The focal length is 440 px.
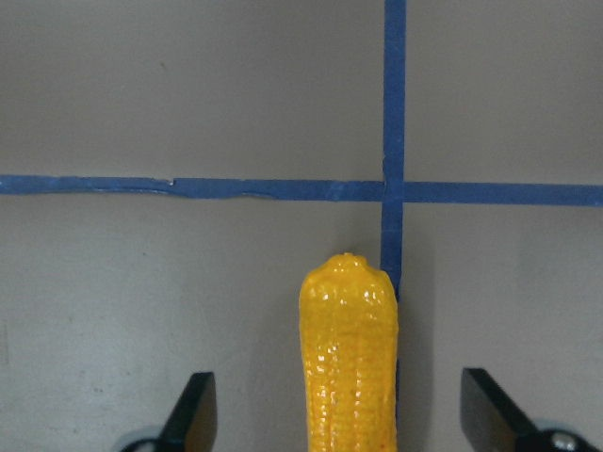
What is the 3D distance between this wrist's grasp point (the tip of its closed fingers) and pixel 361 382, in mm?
13

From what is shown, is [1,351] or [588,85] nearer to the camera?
[588,85]

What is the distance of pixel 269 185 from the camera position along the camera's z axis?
0.205 m

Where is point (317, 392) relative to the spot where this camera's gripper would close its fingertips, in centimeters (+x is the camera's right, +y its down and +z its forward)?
(-0.7, 0.7, 1.4)

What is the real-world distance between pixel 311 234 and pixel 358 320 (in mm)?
52

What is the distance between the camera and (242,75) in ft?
0.663

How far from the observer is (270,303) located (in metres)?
0.208

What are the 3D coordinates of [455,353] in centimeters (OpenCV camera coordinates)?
(6.9, 6.1, 20.2)

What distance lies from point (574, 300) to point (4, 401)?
28.3cm

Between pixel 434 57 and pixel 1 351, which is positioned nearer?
pixel 434 57

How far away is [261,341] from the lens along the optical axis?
209 millimetres

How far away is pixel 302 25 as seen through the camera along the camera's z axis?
19.9 cm

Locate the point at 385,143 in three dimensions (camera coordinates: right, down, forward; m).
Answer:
(0.036, -0.037, 0.200)

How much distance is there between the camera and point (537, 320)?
20.0cm

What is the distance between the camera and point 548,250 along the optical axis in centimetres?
19.9

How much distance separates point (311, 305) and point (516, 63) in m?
0.141

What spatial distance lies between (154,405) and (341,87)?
17.8cm

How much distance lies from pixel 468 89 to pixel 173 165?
0.461ft

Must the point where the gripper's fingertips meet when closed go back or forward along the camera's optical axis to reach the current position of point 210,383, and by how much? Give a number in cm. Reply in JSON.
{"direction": "back", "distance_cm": 2.3}

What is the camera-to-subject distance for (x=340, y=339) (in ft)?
0.557

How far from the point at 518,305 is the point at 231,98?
0.164 metres

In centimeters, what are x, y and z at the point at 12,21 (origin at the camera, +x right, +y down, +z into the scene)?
(-14.2, -9.8, 20.8)

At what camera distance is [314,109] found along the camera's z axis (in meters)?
0.201

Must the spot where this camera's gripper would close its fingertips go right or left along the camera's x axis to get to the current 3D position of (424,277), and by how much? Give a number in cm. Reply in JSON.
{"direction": "right", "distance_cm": 4.3}
